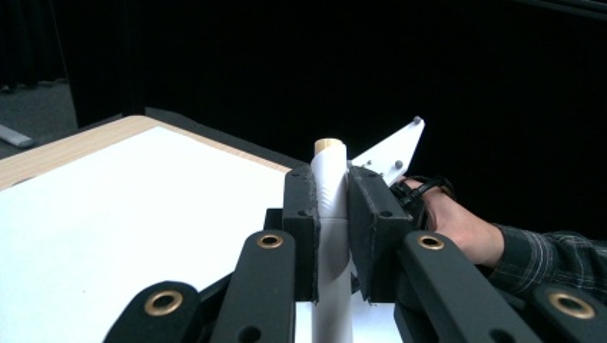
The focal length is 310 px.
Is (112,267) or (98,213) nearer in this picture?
(112,267)

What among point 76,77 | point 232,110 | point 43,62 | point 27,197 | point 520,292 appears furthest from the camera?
point 43,62

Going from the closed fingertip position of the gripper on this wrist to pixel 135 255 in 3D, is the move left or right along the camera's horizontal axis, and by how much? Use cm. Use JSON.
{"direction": "left", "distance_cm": 17.5}

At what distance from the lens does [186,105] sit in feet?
3.990

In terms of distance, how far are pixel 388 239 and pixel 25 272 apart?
333 millimetres

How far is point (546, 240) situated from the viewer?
316 mm

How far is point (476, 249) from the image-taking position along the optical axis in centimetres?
29.4

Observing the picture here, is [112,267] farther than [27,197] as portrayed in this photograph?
No

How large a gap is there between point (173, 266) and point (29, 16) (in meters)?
2.690

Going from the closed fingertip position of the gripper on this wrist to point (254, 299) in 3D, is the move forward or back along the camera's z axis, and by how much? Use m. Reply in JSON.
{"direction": "back", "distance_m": 0.060}

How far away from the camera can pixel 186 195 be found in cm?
39.8

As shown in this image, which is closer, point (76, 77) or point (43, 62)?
point (76, 77)

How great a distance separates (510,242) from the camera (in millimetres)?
306

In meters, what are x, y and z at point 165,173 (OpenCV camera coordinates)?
(-0.191, 0.003, 0.427)

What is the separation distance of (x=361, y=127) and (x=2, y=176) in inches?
28.29

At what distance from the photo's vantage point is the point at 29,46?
6.936 ft

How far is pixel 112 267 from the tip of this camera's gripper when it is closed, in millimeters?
268

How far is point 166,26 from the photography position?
112.8 cm

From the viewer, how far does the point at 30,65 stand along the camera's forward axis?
2163mm

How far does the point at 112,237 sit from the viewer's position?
316mm

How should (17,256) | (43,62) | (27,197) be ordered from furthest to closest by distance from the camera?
1. (43,62)
2. (27,197)
3. (17,256)

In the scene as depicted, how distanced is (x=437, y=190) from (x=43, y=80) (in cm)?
291.6

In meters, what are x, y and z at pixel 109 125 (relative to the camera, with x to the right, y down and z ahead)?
(-0.341, -0.082, 0.542)

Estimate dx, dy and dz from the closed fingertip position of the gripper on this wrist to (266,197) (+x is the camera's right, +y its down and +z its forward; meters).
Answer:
(-0.060, 0.028, 0.312)

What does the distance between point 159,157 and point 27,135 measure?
1761 mm

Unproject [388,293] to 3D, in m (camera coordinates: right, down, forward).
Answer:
(0.022, 0.031, 0.078)

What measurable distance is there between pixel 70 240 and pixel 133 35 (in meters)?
1.280
